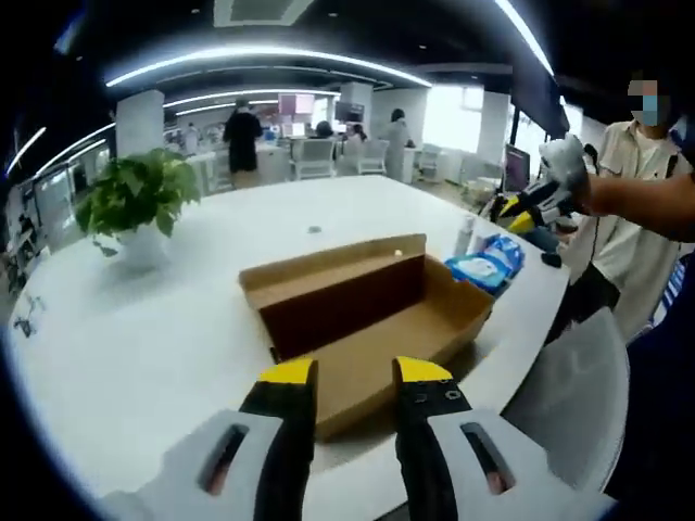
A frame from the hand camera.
Input: depth of the shoe box at (364, 326)
Output: Estimated at 353 mm.
Input: i need the depth for pixel (358, 328)
Output: I'd estimate 349 mm.
Input: Distance of pixel (474, 264) from the lens?
Output: Looks like 464 mm.
Input: Estimate the distance from the camera to pixel (424, 266).
Output: Looks like 392 mm.
Input: Check whether pixel (437, 203) lies at a greater depth than pixel (274, 266). Reply YES or NO.
Output: YES
Input: What's farther from the viewpoint: pixel (522, 100) or pixel (453, 73)?
Output: Pixel (453, 73) is further away.
